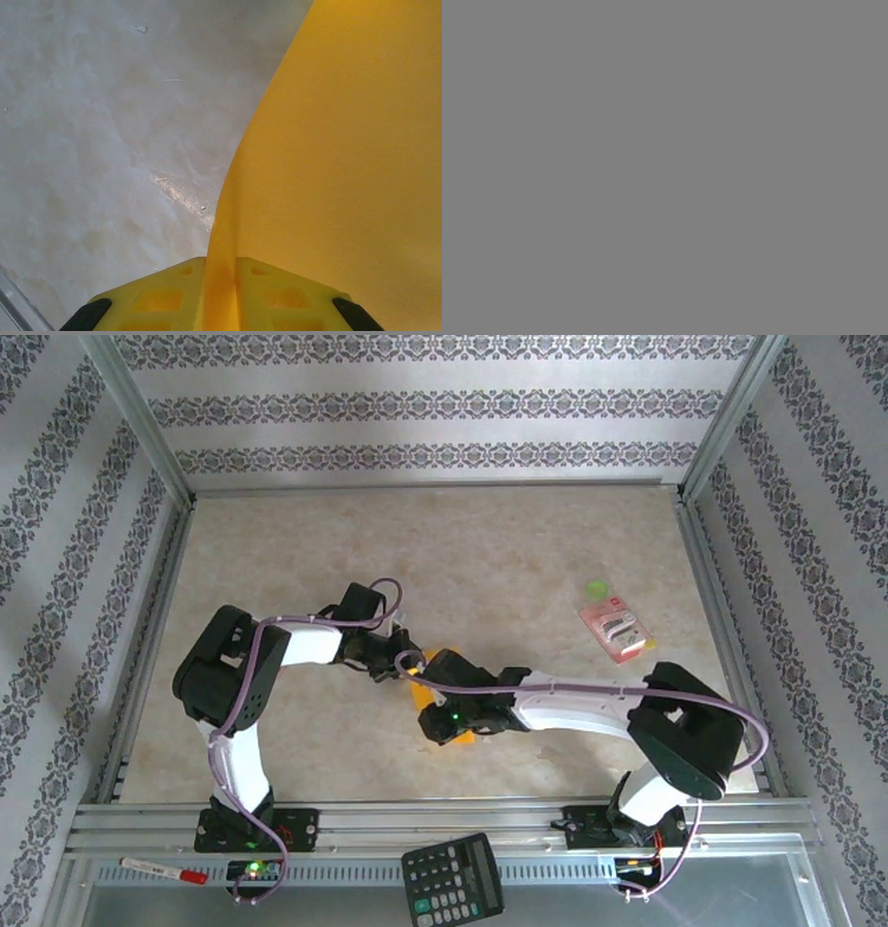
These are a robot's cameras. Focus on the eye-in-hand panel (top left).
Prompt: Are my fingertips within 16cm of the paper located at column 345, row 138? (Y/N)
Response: Y

